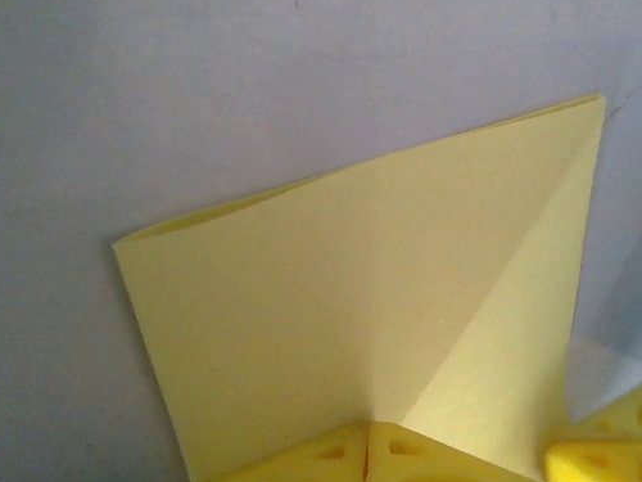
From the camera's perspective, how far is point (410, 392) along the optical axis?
93mm

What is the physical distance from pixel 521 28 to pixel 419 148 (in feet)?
0.090

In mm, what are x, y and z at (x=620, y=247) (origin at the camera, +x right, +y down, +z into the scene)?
(78, 2, 126)

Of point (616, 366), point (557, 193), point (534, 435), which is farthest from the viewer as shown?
point (616, 366)

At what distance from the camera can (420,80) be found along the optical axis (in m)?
0.072

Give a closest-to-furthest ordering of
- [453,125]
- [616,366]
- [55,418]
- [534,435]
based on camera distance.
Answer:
[55,418] < [453,125] < [534,435] < [616,366]

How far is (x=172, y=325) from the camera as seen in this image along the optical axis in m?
0.062

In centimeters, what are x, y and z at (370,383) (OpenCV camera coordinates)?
(0.9, 2.5, 8.6)

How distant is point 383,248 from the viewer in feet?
0.255

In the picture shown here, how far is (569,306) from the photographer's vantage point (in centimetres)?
11.9

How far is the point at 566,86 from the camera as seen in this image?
0.301ft

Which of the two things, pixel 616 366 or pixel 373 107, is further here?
pixel 616 366

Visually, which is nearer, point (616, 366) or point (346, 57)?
point (346, 57)

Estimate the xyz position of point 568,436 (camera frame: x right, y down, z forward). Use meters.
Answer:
(0.066, 0.052, 0.128)

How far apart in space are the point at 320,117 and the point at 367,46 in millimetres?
11

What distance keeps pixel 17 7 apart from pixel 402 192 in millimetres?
51

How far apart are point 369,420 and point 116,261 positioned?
54mm

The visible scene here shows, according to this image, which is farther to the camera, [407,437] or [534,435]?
[534,435]

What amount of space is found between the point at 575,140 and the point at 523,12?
3.1 cm

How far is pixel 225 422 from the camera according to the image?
0.070 meters

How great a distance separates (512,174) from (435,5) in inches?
1.37

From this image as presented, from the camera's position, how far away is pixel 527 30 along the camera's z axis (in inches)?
3.19

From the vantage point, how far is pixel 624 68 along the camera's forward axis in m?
0.101
